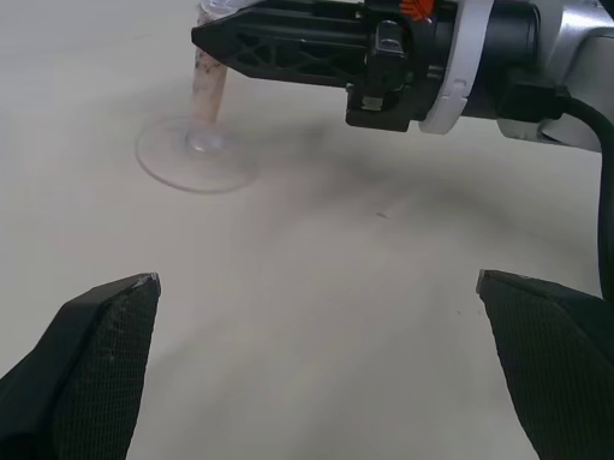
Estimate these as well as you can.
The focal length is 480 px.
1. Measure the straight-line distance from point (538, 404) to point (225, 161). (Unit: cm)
20.5
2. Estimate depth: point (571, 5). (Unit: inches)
7.0
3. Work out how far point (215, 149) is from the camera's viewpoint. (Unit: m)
0.260
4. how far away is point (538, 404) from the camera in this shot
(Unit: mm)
80
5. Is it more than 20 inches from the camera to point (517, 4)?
No
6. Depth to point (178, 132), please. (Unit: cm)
26.4
